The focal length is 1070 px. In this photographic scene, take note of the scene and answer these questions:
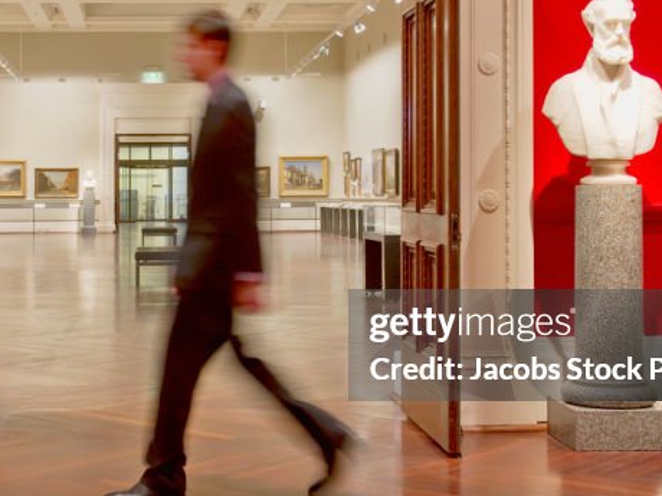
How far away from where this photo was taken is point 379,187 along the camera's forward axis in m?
21.4

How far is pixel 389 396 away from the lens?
6271mm

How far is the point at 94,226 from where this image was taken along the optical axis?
24.6 metres

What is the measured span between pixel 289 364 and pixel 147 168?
1833 centimetres

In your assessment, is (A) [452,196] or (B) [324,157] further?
(B) [324,157]

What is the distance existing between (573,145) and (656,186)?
2.47 ft

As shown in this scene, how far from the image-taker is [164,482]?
3.99 metres

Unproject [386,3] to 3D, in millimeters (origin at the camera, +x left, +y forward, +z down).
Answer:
(-1075, 20925, -4782)

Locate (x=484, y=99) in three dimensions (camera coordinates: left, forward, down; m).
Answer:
(-0.76, 5.47, -0.75)

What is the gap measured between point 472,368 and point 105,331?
157 inches

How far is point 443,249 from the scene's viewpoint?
486cm

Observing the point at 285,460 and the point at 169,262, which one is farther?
the point at 169,262

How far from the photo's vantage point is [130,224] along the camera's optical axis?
25.3 metres

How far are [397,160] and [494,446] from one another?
14.6m

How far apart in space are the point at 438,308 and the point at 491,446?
0.71 m

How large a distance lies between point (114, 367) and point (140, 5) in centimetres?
1481

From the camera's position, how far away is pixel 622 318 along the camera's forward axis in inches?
201

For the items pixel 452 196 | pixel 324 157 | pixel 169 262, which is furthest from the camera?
pixel 324 157

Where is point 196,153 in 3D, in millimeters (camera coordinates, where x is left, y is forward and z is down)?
(468, 3692, -330)

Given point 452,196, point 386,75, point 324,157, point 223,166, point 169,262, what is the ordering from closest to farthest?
1. point 223,166
2. point 452,196
3. point 169,262
4. point 386,75
5. point 324,157

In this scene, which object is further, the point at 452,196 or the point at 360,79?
the point at 360,79

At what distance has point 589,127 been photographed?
16.9 ft

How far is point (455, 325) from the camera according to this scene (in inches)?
184
